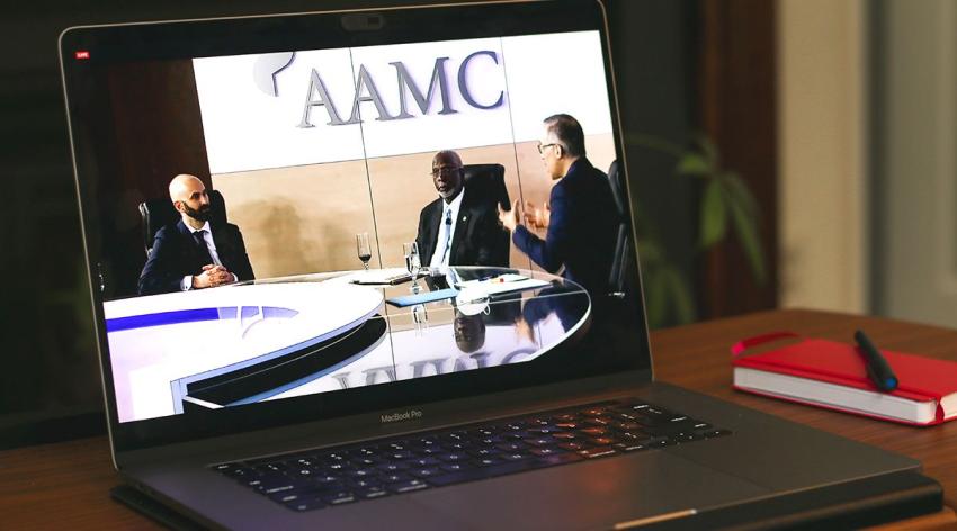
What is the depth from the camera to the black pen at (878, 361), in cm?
92.2
